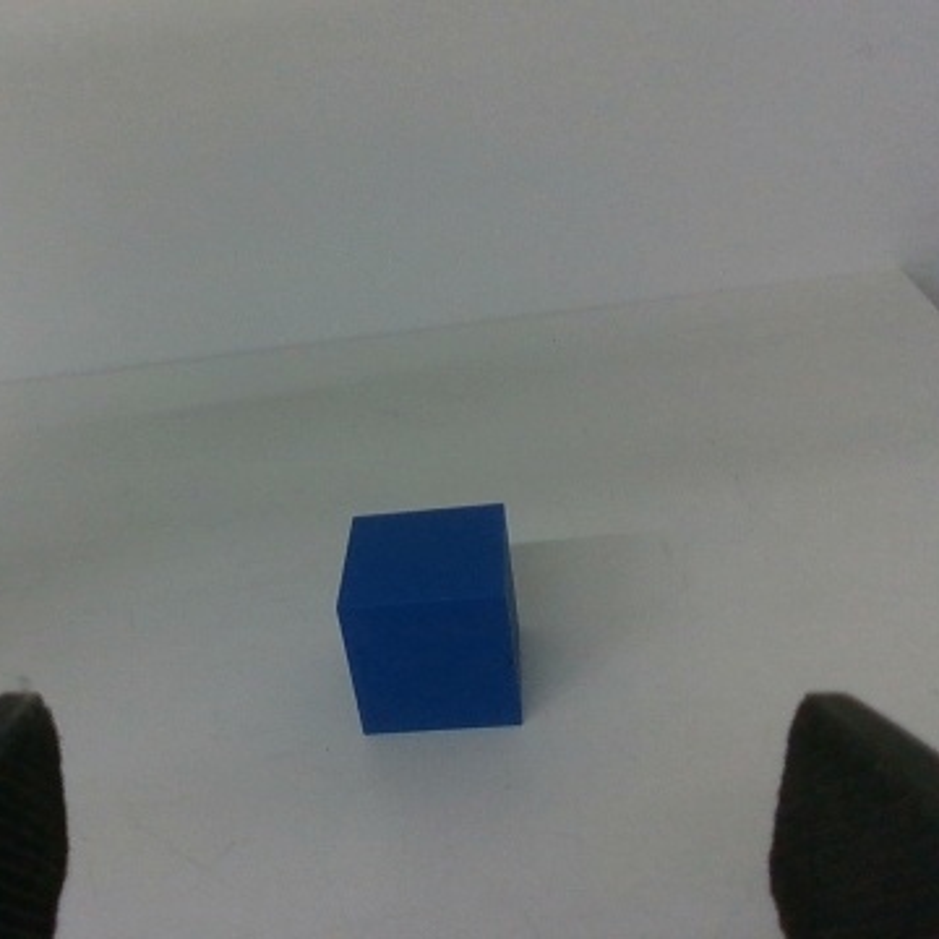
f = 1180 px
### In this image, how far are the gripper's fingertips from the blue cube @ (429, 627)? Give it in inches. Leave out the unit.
8.7

